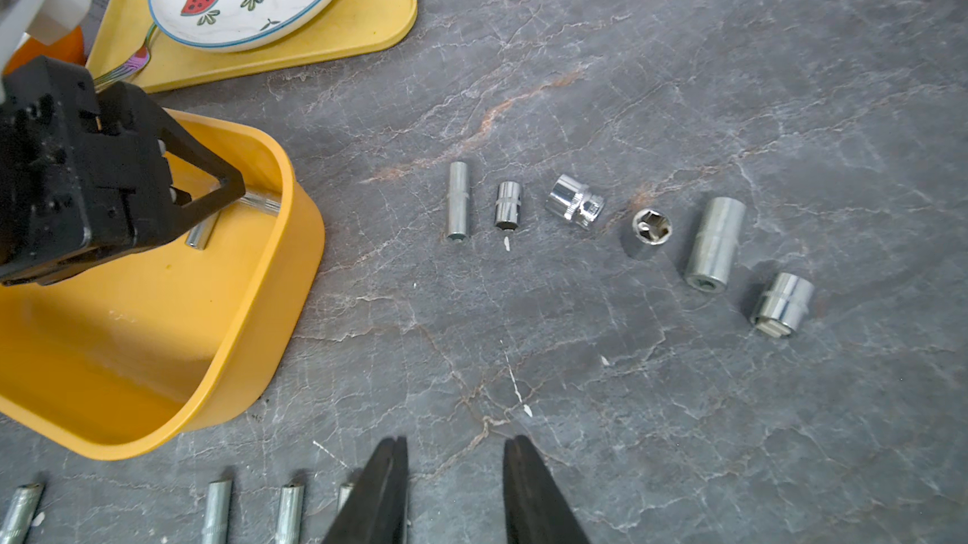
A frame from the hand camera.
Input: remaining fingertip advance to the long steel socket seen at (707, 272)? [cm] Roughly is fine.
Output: The forward offset of the long steel socket seen at (707, 272) from the gripper's fingertips along the gripper's axis is 11cm.
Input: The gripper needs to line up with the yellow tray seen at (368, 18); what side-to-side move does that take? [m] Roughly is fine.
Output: Compared with the fingertips, the yellow tray seen at (368, 18) sits off to the side by 0.07m left.
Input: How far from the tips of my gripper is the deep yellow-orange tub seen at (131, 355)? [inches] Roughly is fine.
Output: The straight-line distance between the gripper tips and the deep yellow-orange tub seen at (131, 355) is 10in.
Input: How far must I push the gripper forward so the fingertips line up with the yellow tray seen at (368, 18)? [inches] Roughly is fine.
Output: Depth-wise, along the approach, the yellow tray seen at (368, 18) lies in front of the fingers by 12in.
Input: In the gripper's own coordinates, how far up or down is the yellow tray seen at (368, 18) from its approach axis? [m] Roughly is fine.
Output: In the gripper's frame, the vertical correction needed to align with the yellow tray seen at (368, 18) is 0.10m up.
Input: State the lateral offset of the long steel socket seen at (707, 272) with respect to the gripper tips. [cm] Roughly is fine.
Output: With respect to the gripper tips, the lateral displacement of the long steel socket seen at (707, 272) is 13cm right.
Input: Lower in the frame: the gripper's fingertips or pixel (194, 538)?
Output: Pixel (194, 538) is lower in the frame.
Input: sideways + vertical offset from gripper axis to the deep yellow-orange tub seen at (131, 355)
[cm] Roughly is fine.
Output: The sideways and vertical offset from the gripper's axis to the deep yellow-orange tub seen at (131, 355) is 21cm left and 9cm down.
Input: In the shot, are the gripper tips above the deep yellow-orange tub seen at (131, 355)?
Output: No.
